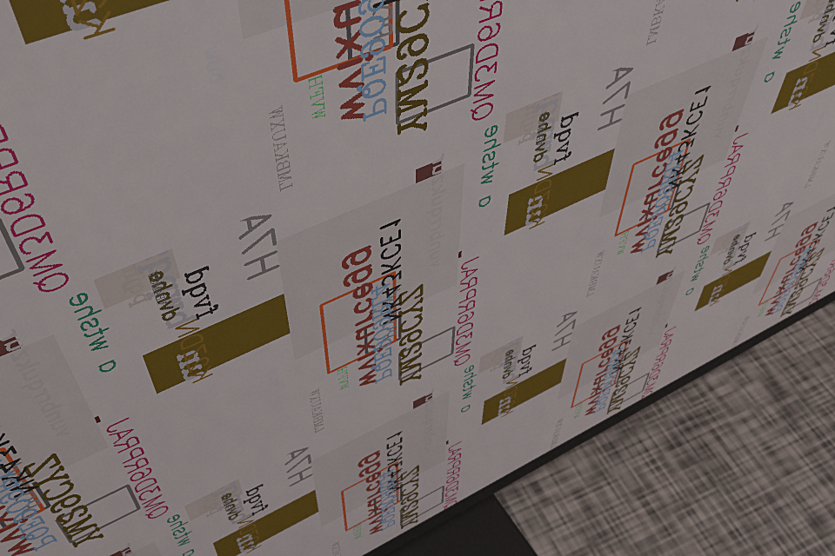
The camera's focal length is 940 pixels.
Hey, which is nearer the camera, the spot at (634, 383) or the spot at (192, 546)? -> spot at (192, 546)
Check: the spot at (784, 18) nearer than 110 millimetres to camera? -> No
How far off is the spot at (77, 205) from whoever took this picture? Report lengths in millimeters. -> 151
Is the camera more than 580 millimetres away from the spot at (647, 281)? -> No
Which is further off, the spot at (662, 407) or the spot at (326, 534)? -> spot at (662, 407)
